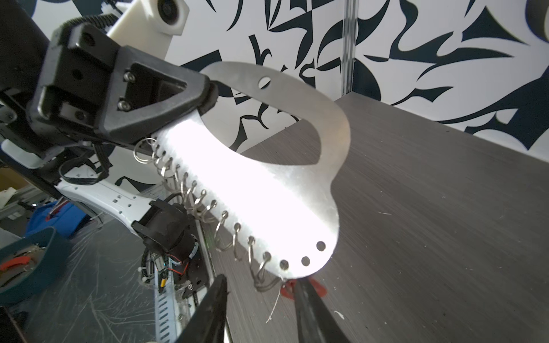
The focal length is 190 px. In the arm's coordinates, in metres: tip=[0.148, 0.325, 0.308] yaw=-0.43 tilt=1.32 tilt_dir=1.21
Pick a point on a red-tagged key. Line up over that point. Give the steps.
Red-tagged key: pixel (321, 290)
Going straight down, the gripper lands: below the image
Offset right in the image ~ 0.028 m
Offset up in the image ~ -0.009 m, after correcting for the viewing angle (in raw pixels, the point is above the landing spot)
Image right, in the arm's axes = (cos(yaw), sin(yaw)) = (cos(-0.43), sin(-0.43)) = (0.909, -0.417)
Image up, in the arm's axes = (-sin(yaw), cos(yaw)) = (0.417, 0.909)
Move = offset right * image right + offset up * image up = 0.028 * (0.909, -0.417) + (-0.009) * (0.417, 0.909) = (0.022, -0.020) m
Goal = tip + move = (0.148, 0.325) + (0.022, -0.020) = (0.170, 0.305) m
Distance to move = sqrt(0.022**2 + (-0.020)**2) = 0.030 m
Lined up before the move (within 0.02 m)? 0.030 >= 0.02, so no
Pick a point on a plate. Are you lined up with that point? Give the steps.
Plate: pixel (266, 190)
Going straight down, the gripper lands: below the image
Offset right in the image ~ 0.011 m
Offset up in the image ~ 0.031 m
Image right, in the arm's axes = (cos(yaw), sin(yaw)) = (cos(-0.43), sin(-0.43)) = (0.909, -0.417)
Image up, in the arm's axes = (-sin(yaw), cos(yaw)) = (0.417, 0.909)
Move = offset right * image right + offset up * image up = 0.011 * (0.909, -0.417) + 0.031 * (0.417, 0.909) = (0.023, 0.024) m
Goal = tip + move = (0.148, 0.325) + (0.023, 0.024) = (0.171, 0.349) m
Distance to move = sqrt(0.023**2 + 0.024**2) = 0.033 m
Lined up (within 0.02 m)? 0.033 >= 0.02, so no
